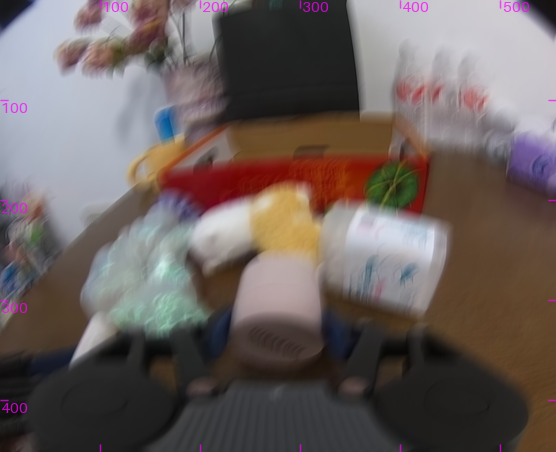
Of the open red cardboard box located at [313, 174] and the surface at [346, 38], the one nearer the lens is the open red cardboard box located at [313, 174].
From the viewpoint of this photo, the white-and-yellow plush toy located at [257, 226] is 21.3 centimeters away.
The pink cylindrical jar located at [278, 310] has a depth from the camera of 11.2 centimeters.
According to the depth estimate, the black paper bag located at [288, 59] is 36.1 centimeters from the camera.
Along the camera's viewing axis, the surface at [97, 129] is 68.2 centimeters out.
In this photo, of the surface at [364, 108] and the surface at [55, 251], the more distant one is the surface at [55, 251].
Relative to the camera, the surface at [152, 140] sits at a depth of 67.2 centimeters.
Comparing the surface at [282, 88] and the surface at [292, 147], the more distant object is the surface at [292, 147].
